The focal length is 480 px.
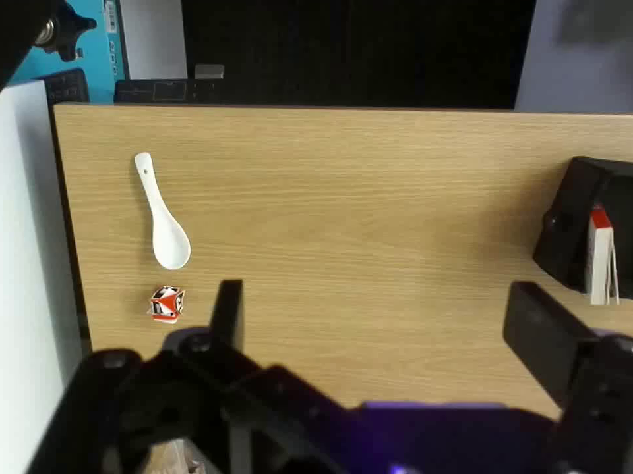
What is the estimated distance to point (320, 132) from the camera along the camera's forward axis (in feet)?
1.790

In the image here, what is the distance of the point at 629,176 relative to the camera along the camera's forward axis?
0.520 meters

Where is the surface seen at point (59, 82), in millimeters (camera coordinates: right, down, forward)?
(-364, -219, 665)

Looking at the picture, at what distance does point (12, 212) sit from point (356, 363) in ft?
1.606

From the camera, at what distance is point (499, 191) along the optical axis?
58.5cm

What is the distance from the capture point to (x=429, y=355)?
2.199 ft

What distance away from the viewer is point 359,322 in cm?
64.4

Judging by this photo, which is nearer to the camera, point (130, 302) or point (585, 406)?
point (585, 406)

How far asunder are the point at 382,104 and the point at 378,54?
0.134 meters

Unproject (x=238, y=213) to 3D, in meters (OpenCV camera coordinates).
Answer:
(-0.094, -0.028, 0.577)

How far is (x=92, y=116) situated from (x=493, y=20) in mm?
1121

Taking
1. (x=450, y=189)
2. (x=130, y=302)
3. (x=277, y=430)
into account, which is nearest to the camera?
(x=277, y=430)

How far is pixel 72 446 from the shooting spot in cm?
8.1

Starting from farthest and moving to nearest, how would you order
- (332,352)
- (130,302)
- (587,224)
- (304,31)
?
(304,31)
(332,352)
(130,302)
(587,224)

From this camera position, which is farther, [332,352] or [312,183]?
[332,352]

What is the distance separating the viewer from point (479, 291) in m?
0.636

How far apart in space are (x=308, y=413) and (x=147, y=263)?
55.4cm

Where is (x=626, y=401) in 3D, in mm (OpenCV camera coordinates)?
(57, 30, 92)

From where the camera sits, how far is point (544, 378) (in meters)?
0.142

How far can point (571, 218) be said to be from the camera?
55.3 cm

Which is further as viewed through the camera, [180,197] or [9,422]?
[9,422]

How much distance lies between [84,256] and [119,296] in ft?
0.220

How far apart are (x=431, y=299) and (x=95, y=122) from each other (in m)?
0.460
